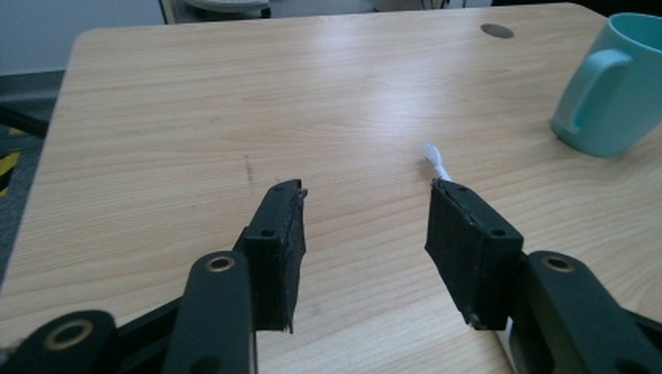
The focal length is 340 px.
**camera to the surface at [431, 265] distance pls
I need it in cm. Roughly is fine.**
Approx. 22 cm

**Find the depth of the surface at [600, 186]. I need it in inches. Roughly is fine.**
Approx. 11 in

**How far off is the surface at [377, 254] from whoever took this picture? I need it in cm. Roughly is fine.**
Approx. 23 cm

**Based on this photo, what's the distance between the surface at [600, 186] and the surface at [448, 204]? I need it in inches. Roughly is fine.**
Approx. 11 in

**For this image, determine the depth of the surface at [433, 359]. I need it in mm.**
Approx. 184 mm

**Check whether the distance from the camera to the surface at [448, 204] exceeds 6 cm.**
Yes

